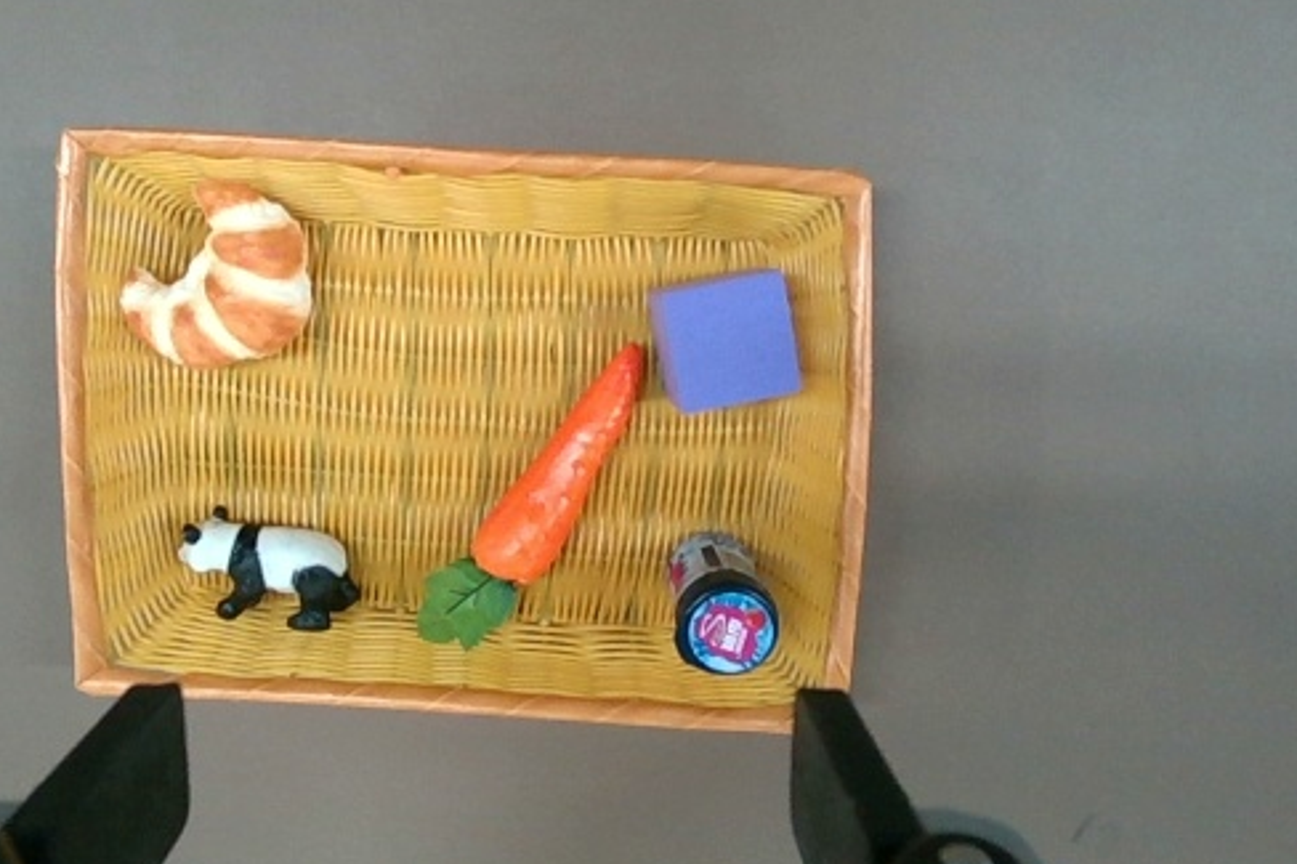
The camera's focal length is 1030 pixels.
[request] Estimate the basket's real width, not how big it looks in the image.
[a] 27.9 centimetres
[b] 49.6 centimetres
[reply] [a]
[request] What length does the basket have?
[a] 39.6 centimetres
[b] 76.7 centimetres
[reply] [a]
